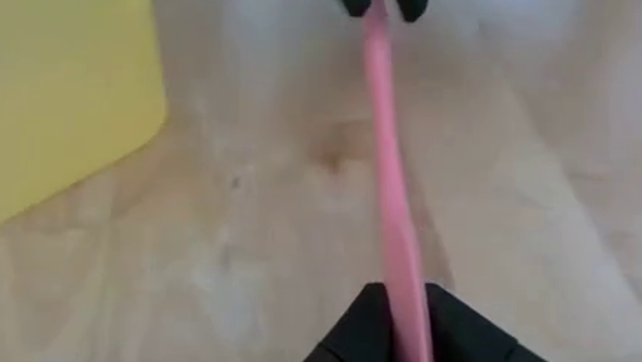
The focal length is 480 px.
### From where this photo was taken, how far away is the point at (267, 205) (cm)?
Around 15 cm.

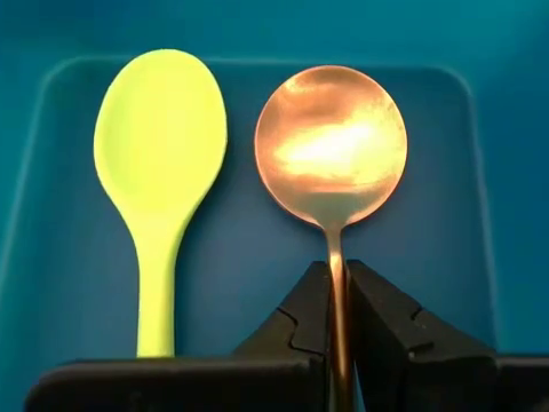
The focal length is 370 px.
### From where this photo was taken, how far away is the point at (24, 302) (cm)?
Around 13 cm.

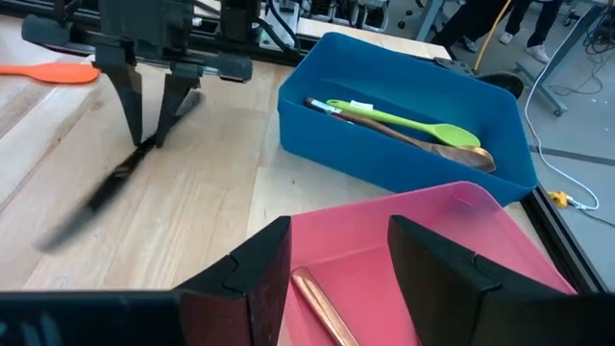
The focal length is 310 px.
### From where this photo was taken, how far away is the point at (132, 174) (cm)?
Around 28 cm.

